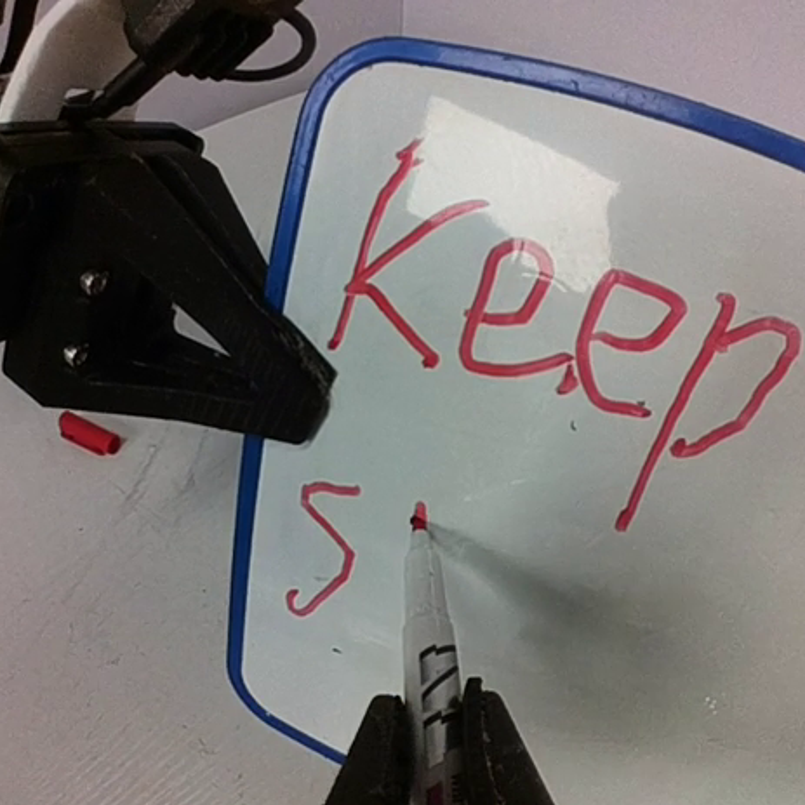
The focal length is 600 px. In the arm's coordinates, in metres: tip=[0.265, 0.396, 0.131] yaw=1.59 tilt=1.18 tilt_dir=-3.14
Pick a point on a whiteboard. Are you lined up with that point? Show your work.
Whiteboard: at (671, 357)
Where the gripper would land if it went straight down: (445, 721)
Error right in the picture ≈ 0.042 m
Error up in the picture ≈ 0.056 m
Picture right, in the arm's axes = (cos(yaw), sin(yaw)) = (cos(1.59), sin(1.59)) = (-0.019, 1.000)
Picture up, in the arm's axes = (-sin(yaw), cos(yaw)) = (-1.000, -0.019)
Move = error right × picture right + error up × picture up = 0.042 × (-0.019, 1.000) + 0.056 × (-1.000, -0.019) = (-0.057, 0.041) m
Target = tip + move = (0.265, 0.396) + (-0.057, 0.041) = (0.208, 0.437) m
Distance to move = √((-0.057)² + 0.041²) = 0.070 m
Lined up (within 0.02 m)? 0.070 ≥ 0.02, so no
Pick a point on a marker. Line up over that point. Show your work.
Marker: at (432, 687)
Where the gripper would land if it went straight down: (445, 721)
Error right in the picture ≈ -0.003 m
Error up in the picture ≈ 0.004 m
Picture right, in the arm's axes = (cos(yaw), sin(yaw)) = (cos(1.59), sin(1.59)) = (-0.019, 1.000)
Picture up, in the arm's axes = (-sin(yaw), cos(yaw)) = (-1.000, -0.019)
Move = error right × picture right + error up × picture up = -0.003 × (-0.019, 1.000) + 0.004 × (-1.000, -0.019) = (-0.004, -0.003) m
Target = tip + move = (0.265, 0.396) + (-0.004, -0.003) = (0.261, 0.393) m
Distance to move = √((-0.004)² + (-0.003)²) = 0.005 m
Already lined up (within 0.02 m)? 0.005 < 0.02, so yes
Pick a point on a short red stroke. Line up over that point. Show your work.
Short red stroke: at (315, 487)
Where the gripper would land if it went straight down: (445, 721)
Error right in the picture ≈ -0.030 m
Error up in the picture ≈ 0.062 m
Picture right, in the arm's axes = (cos(yaw), sin(yaw)) = (cos(1.59), sin(1.59)) = (-0.019, 1.000)
Picture up, in the arm's axes = (-sin(yaw), cos(yaw)) = (-1.000, -0.019)
Move = error right × picture right + error up × picture up = -0.030 × (-0.019, 1.000) + 0.062 × (-1.000, -0.019) = (-0.061, -0.031) m
Target = tip + move = (0.265, 0.396) + (-0.061, -0.031) = (0.204, 0.365) m
Distance to move = √((-0.061)² + (-0.031)²) = 0.068 m
Already lined up (within 0.02 m)? 0.068 ≥ 0.02, so no
